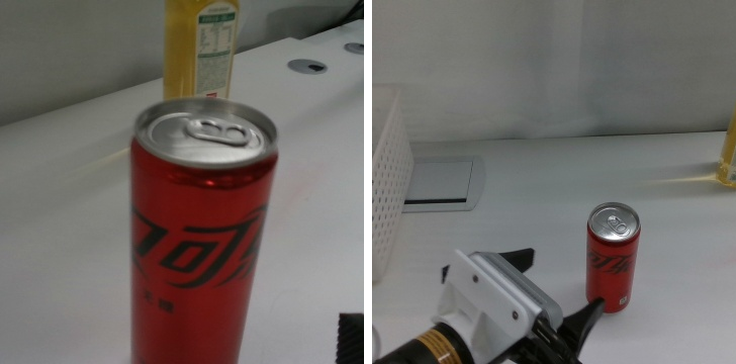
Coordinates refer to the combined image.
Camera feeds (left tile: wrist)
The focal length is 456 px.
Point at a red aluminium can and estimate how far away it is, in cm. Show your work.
Location: (200, 237)
Opposite edges: (131, 230), (263, 230)
Size in the image = 263 - 131 = 132 px
Actual size ≈ 5.3 cm
Depth = focal length × actual size / size in the image = 456 × 5.3 / 132 = 18.3 cm
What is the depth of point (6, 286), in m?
0.277
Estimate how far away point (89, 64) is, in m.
0.494
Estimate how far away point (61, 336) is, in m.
0.250
